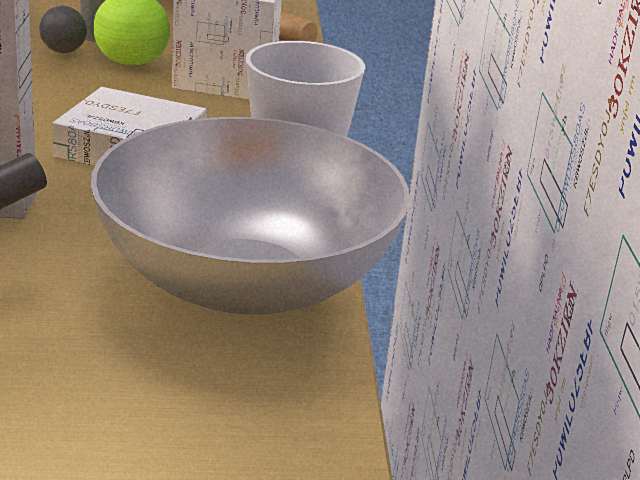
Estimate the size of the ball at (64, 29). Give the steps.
Physical size ≈ 3.9 cm
Edge pixels: (39, 29), (86, 29)
Size in the image = 86 − 39 = 47 px
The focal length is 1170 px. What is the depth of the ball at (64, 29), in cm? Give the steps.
Distance = focal length × physical size ÷ size in the image = 1170 × 3.9 ÷ 47 = 97.1 cm
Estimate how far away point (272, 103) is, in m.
0.772
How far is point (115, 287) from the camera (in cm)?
68.7
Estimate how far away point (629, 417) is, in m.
0.645
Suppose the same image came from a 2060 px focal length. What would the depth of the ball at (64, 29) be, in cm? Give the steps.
Distance = focal length × physical size ÷ size in the image = 2060 × 3.9 ÷ 47 = 170.9 cm
